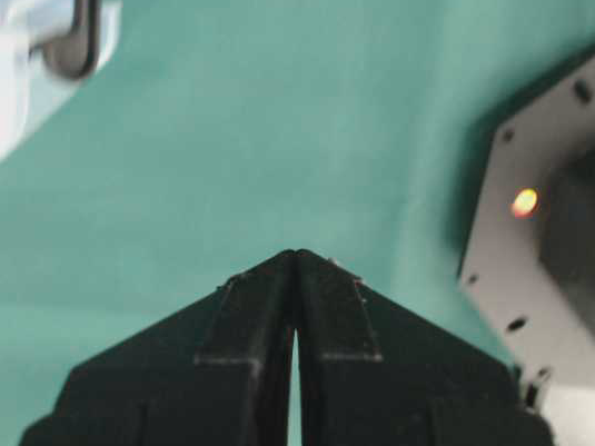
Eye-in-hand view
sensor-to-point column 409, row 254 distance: 0.407 m.
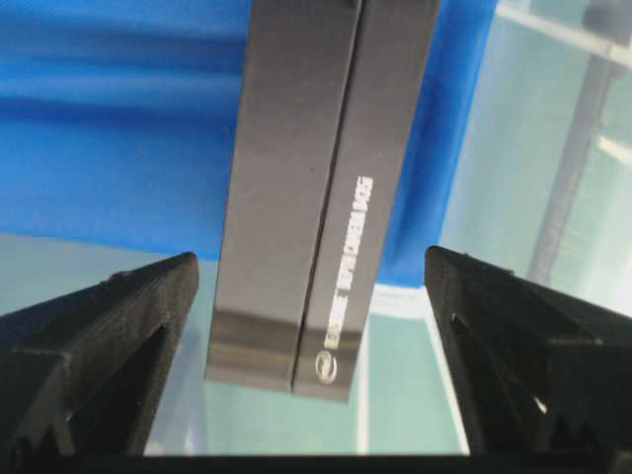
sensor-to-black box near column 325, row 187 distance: 0.206 m.
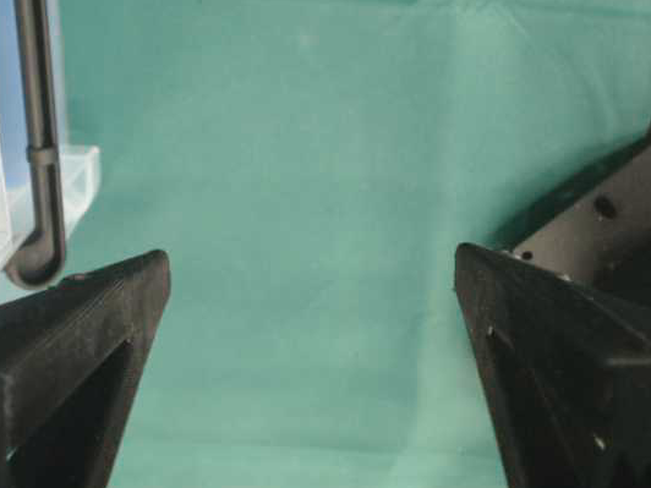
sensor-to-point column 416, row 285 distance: 0.392 m.
